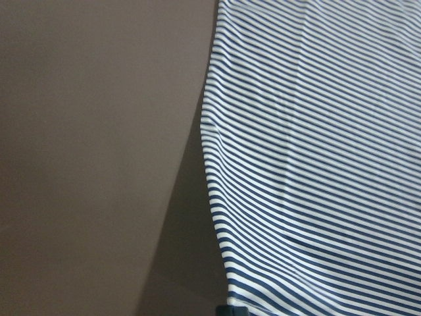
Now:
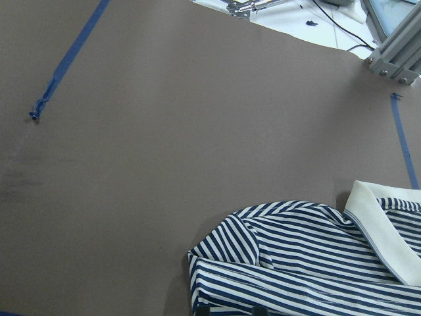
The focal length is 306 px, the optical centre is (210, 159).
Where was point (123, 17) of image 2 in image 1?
out of view
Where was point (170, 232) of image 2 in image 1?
out of view
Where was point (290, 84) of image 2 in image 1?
out of view
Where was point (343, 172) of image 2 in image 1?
out of view
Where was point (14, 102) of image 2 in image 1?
out of view
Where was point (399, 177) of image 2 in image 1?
out of view
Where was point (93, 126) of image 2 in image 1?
out of view
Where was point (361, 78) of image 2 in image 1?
out of view
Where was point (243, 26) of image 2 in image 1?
out of view
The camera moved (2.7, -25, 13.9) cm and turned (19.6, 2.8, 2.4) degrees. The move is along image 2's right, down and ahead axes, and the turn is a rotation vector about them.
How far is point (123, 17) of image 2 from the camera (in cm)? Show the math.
Match in image 1: out of view, so can't triangulate
Depth ≈ 36.4 cm
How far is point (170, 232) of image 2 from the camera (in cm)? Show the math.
Match in image 1: out of view, so can't triangulate
Depth ≈ 24.4 cm
